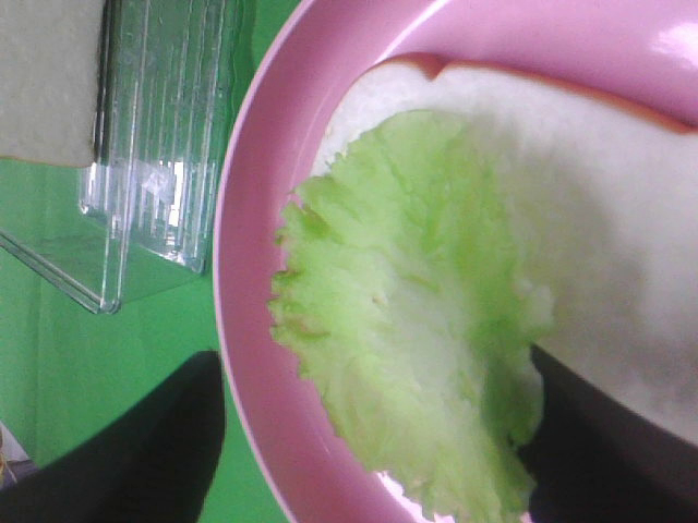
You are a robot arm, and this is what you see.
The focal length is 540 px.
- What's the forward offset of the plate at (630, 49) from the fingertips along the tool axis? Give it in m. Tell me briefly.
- 0.035 m in the pointing direction.
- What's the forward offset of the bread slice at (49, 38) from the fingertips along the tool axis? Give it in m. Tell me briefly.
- 0.180 m in the pointing direction.
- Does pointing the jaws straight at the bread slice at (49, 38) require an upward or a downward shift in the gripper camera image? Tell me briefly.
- That's a move up.
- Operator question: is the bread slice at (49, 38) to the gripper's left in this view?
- Yes
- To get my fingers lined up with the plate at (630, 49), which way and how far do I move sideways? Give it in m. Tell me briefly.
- 0.067 m right to line up with the plate at (630, 49).
